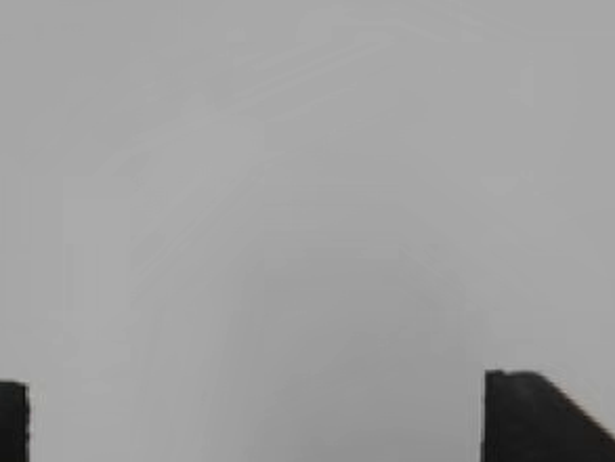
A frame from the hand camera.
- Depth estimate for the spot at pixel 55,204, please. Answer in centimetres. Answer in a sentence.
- The camera is separated from the spot at pixel 55,204 by 43.4cm.
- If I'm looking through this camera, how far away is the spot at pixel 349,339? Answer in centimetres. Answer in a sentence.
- Along the camera's viewing axis, the spot at pixel 349,339 is 40.0cm out.
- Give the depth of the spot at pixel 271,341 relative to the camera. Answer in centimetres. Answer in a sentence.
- From the lens, the spot at pixel 271,341 is about 39.8cm away.
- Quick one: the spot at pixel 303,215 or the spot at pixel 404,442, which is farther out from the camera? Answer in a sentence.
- Seen from the camera, of the spot at pixel 404,442 and the spot at pixel 303,215 the further one is the spot at pixel 303,215.
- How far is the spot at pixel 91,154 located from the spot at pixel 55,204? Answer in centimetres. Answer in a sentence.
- From the spot at pixel 91,154 to the spot at pixel 55,204 it is 3.0cm.
